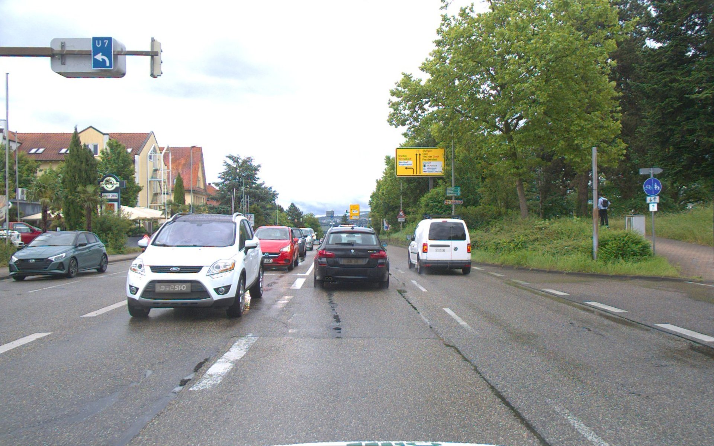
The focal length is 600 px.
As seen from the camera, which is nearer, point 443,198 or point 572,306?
point 572,306

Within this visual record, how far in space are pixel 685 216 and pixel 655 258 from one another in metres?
12.2

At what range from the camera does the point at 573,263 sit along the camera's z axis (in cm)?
2106

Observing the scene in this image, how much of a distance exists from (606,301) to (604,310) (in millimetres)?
1580

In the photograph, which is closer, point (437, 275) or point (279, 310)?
point (279, 310)

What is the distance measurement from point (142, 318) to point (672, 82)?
1371 inches

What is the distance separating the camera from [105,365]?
644 centimetres

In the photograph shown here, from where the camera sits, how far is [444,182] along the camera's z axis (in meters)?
38.3

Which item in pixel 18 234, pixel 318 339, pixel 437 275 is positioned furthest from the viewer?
pixel 18 234

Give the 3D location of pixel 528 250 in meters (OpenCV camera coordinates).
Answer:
(6.44, 1.14, 23.30)

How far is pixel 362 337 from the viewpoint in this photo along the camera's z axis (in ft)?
27.2

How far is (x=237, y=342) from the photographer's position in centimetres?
779

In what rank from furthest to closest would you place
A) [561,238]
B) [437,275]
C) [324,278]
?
[561,238] > [437,275] > [324,278]

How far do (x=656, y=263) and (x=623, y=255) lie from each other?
1.19 meters

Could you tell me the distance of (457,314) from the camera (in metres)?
10.4

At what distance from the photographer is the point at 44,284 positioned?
54.3 ft

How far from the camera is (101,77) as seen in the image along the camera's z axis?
1503 cm

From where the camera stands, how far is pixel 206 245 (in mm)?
11572

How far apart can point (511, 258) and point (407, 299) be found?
1188cm

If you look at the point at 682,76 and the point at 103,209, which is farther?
the point at 103,209

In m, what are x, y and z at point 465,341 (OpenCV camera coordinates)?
(1.37, 1.56, 8.06)

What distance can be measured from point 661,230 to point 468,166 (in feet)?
39.9

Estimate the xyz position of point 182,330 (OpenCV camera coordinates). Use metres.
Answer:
(-2.65, 1.55, 8.83)
